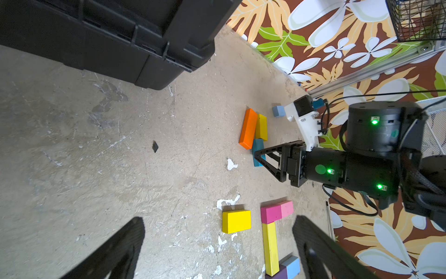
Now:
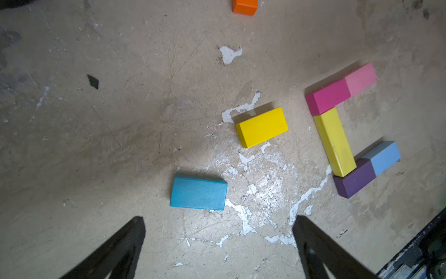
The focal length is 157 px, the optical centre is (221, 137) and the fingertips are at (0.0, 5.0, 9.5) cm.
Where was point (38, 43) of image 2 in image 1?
[136, 108]
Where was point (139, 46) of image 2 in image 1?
[189, 138]
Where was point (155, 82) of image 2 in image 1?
[188, 163]
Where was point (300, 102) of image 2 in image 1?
[257, 210]
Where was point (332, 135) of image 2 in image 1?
[270, 241]
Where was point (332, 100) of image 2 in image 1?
[273, 216]
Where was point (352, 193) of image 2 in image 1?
out of view
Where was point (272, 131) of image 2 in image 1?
[242, 225]
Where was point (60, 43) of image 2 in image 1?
[148, 115]
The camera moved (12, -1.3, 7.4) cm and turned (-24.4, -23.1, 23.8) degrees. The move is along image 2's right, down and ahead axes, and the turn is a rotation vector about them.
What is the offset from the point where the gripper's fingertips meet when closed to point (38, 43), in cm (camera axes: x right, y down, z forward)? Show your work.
Same point in image 1: (136, 108)
Lens distortion: small
With the camera's turn undone = (136, 108) rotated by (24.4, 23.1, -23.8) degrees = (182, 66)
Disparity in x = 182 - 38 = 144 px
Pixels from centre = 182 - 221 = -39 px
Depth = (focal length * move right - pixels from centre * move ahead) / disparity = (157 * 12 - (-39) * 7.4) / 144 = (1884 - (-288.6)) / 144 = 2172.6 / 144 = 15.1 cm
Right of the camera ≈ -17.7 cm
Down from the camera ≈ -8.5 cm
Offset = (right, down, depth) - fingertips = (-17.7, -8.5, 15.1) - (0.0, 5.0, 9.5) = (-17.7, -13.5, 5.6) cm
Is that point where the fingertips would close? no
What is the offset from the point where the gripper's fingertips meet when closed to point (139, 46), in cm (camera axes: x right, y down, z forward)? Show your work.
Same point in image 1: (189, 138)
Lens distortion: small
With the camera's turn undone = (189, 138) rotated by (24.4, 23.1, -23.8) degrees = (241, 69)
Disparity in x = 241 - 139 = 102 px
Pixels from centre = 241 - 221 = 20 px
Depth = (focal length * move right - pixels from centre * move ahead) / disparity = (157 * 12 - 20 * 7.4) / 102 = (1884 - 148) / 102 = 1736 / 102 = 17.0 cm
Right of the camera ≈ -9.0 cm
Down from the camera ≈ -9.2 cm
Offset = (right, down, depth) - fingertips = (-9.0, -9.2, 17.0) - (0.0, 5.0, 9.5) = (-9.0, -14.2, 7.5) cm
Is that point where the fingertips would close? no
